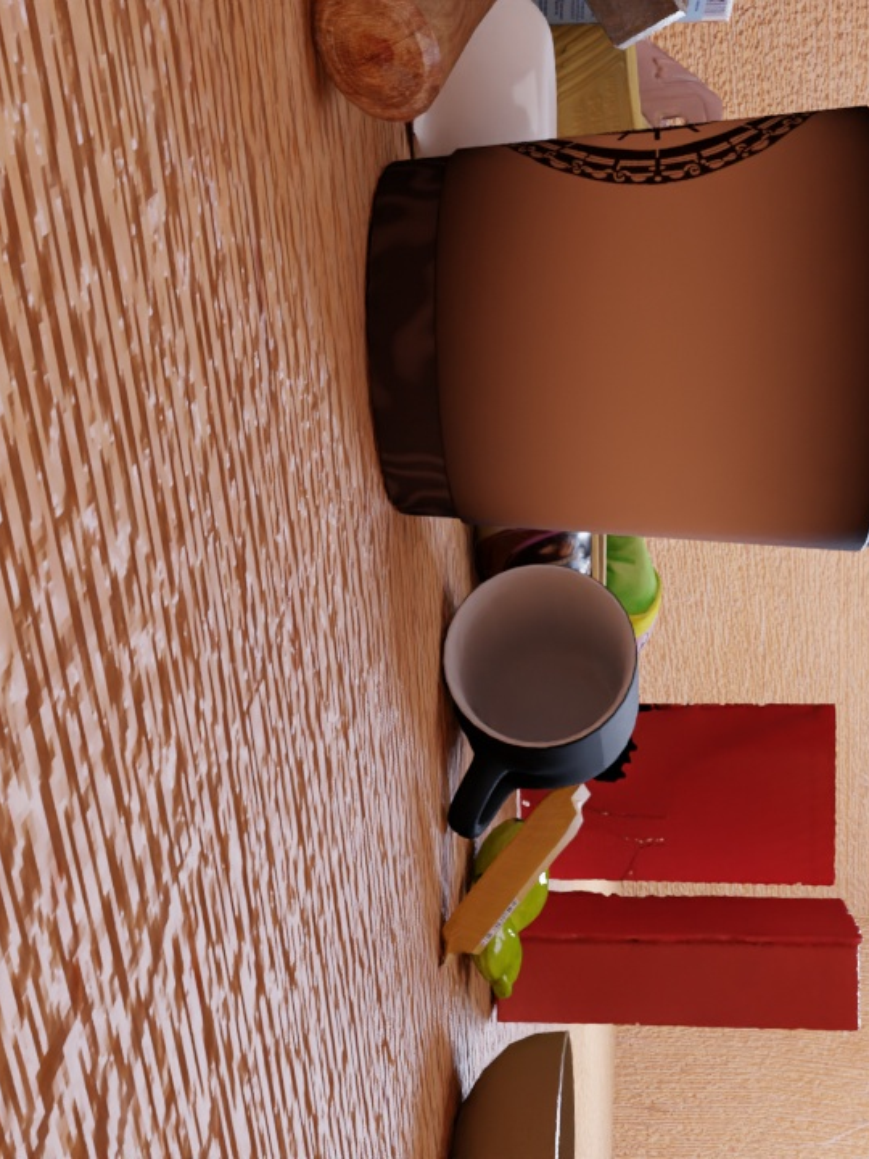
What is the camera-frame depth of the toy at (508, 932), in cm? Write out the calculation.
Opposite edges: (508, 819), (506, 998)
Actual size parallel to the image plane ≈ 9.0 cm
Apparent size = √((508 - 506)² + (998 - 819)²) = 179 px
Focal length ≈ 1480 px
Distance = focal length × actual size / apparent size = 1480 × 9.0 / 179 = 74.4 cm
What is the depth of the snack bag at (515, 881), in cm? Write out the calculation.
Opposite edges: (585, 784), (446, 955)
Actual size parallel to the image plane ≈ 9.7 cm
Apparent size = √((585 - 446)² + (955 - 784)²) = 220 px
Distance = focal length × actual size / apparent size = 1480 × 9.7 / 220 = 65.3 cm
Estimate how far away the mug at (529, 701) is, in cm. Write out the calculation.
Opposite edges: (486, 580), (484, 831)
Actual size parallel to the image plane ≈ 11.5 cm
Apparent size = √((486 - 484)² + (831 - 580)²) = 251 px
Distance = focal length × actual size / apparent size = 1480 × 11.5 / 251 = 67.8 cm
